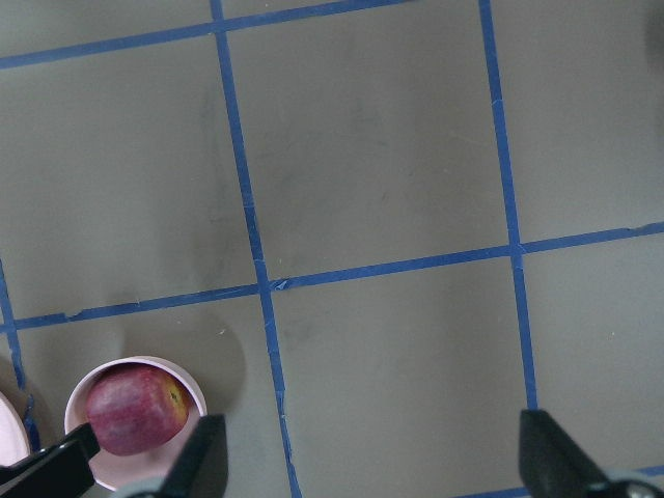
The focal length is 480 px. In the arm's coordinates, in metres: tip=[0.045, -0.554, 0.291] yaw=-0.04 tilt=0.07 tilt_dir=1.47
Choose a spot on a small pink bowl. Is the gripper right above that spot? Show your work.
Small pink bowl: pixel (114, 471)
Where the gripper would land: (348, 303)
Offset right in the picture ≈ -0.211 m
Offset up in the picture ≈ -0.141 m
Picture right, in the arm's axes = (cos(yaw), sin(yaw)) = (cos(-0.04), sin(-0.04)) = (0.999, -0.040)
Picture up, in the arm's axes = (-sin(yaw), cos(yaw)) = (0.040, 0.999)
Move = offset right · picture right + offset up · picture up = -0.211 · (0.999, -0.040) + (-0.141) · (0.040, 0.999) = (-0.216, -0.132) m
Target = tip + move = (0.045, -0.554) + (-0.216, -0.132) = (-0.171, -0.686) m
Distance to move = √((-0.216)² + (-0.132)²) = 0.253 m
Lined up (within 0.02 m)? 0.253 ≥ 0.02, so no
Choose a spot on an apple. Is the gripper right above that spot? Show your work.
Apple: pixel (137, 405)
Where the gripper would land: (348, 303)
Offset right in the picture ≈ -0.176 m
Offset up in the picture ≈ -0.072 m
Picture right, in the arm's axes = (cos(yaw), sin(yaw)) = (cos(-0.04), sin(-0.04)) = (0.999, -0.040)
Picture up, in the arm's axes = (-sin(yaw), cos(yaw)) = (0.040, 0.999)
Move = offset right · picture right + offset up · picture up = -0.176 · (0.999, -0.040) + (-0.072) · (0.040, 0.999) = (-0.179, -0.065) m
Target = tip + move = (0.045, -0.554) + (-0.179, -0.065) = (-0.134, -0.619) m
Distance to move = √((-0.179)² + (-0.065)²) = 0.190 m
Lined up (within 0.02 m)? 0.190 ≥ 0.02, so no
